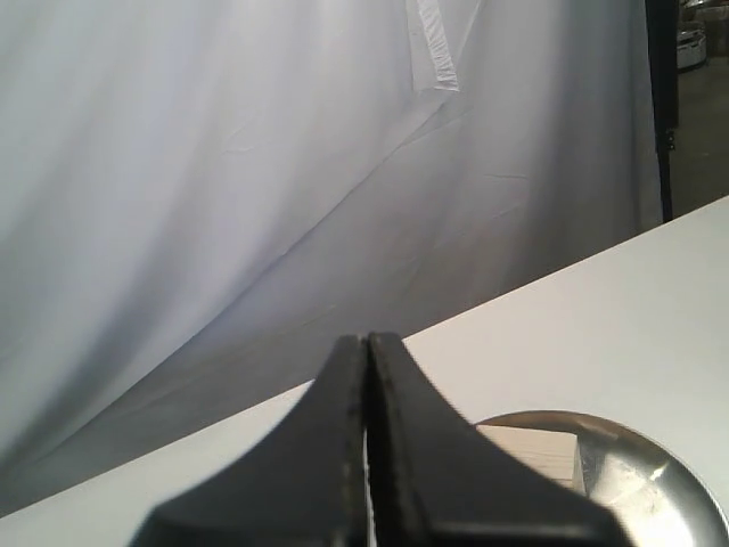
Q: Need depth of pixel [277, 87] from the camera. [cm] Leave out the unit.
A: 103.7
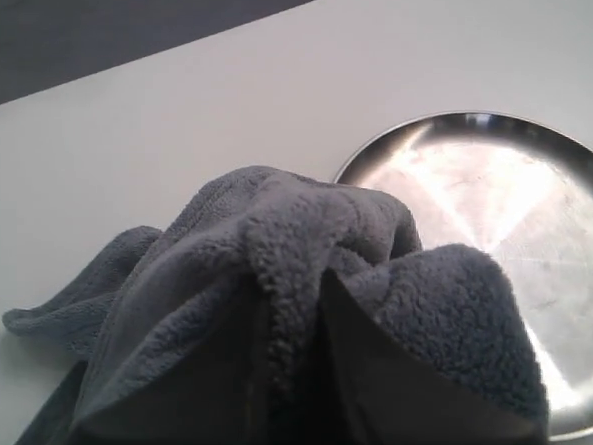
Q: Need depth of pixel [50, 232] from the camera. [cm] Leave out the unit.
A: 43.5
